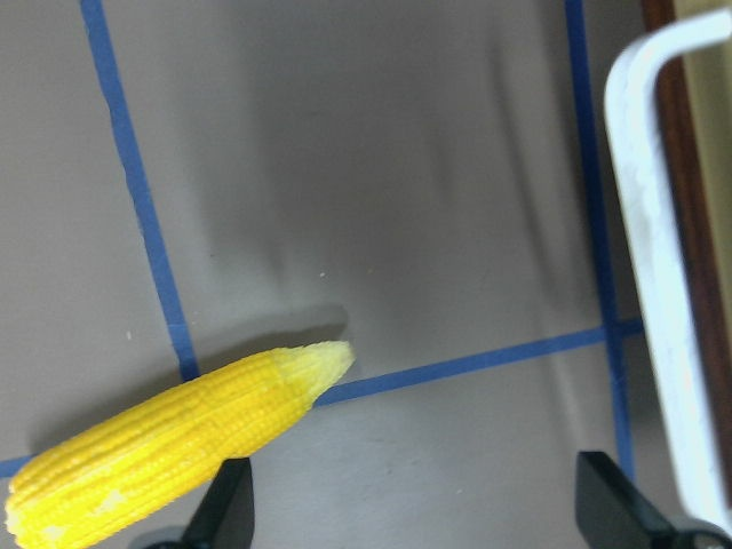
Is the spot at (64,260) less than 20 in away from where the picture was taken? Answer in JSON.

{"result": true}

Depth of the spot at (17,172) from the viewer? (in inches) Answer in JSON.

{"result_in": 10.4}

Is the spot at (98,502) or the spot at (551,134) the nearer one? Answer in JSON.

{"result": "spot at (98,502)"}

Is the spot at (383,502) or the spot at (21,230) the nearer one? Answer in JSON.

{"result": "spot at (21,230)"}

